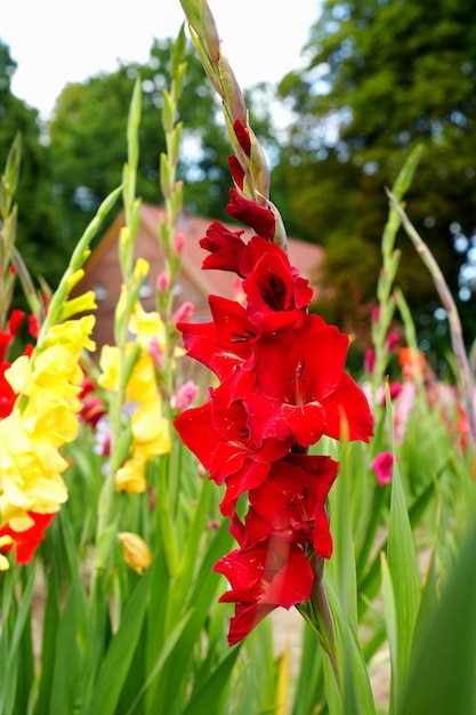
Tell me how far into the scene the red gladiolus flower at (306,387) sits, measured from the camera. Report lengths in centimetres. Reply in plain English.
Looking through the camera, the red gladiolus flower at (306,387) is about 78.4 centimetres away.
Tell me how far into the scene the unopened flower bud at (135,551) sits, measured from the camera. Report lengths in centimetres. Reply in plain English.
Looking through the camera, the unopened flower bud at (135,551) is about 132.1 centimetres away.
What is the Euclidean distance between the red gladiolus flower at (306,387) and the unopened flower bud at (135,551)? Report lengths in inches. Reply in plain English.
As the crow flies, the red gladiolus flower at (306,387) to the unopened flower bud at (135,551) is 23.4 inches.
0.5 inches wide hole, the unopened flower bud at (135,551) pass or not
No
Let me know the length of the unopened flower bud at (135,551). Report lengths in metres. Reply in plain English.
The length of the unopened flower bud at (135,551) is about 0.050 metres.
